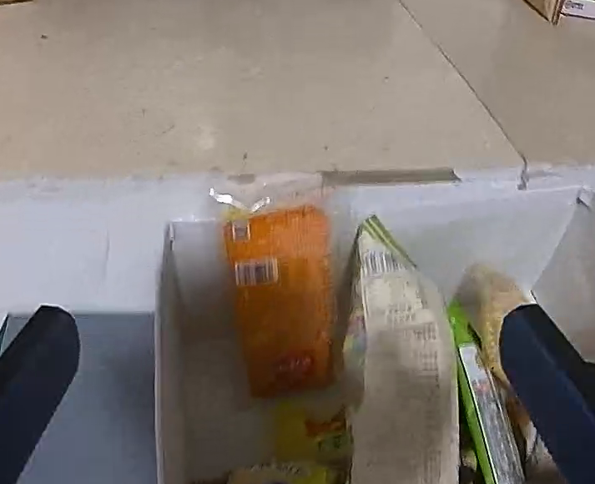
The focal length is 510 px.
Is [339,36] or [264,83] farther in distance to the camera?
[339,36]

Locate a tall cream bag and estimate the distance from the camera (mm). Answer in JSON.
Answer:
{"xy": [398, 410], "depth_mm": 230}

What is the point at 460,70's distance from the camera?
0.408 meters

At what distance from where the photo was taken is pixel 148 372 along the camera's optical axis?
337 mm

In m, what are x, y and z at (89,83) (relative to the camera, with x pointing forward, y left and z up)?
(0.353, 0.158, 0.116)

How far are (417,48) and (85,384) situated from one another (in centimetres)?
38.9

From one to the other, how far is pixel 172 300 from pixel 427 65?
0.289 m

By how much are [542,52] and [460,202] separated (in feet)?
0.879

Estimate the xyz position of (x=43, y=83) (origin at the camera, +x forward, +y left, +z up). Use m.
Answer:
(0.349, 0.198, 0.116)

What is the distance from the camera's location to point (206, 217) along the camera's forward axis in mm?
287

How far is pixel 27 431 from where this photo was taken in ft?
0.274

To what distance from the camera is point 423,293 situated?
0.282 meters

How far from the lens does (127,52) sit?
0.389m

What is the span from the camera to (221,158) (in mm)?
302

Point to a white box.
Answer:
[174,426]

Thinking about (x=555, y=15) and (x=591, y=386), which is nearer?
(x=591, y=386)

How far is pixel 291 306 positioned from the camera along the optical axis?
0.289 meters

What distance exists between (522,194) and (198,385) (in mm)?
241

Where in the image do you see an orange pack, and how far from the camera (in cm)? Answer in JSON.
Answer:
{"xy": [279, 301], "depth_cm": 28.6}

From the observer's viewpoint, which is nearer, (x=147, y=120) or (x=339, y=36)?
(x=147, y=120)
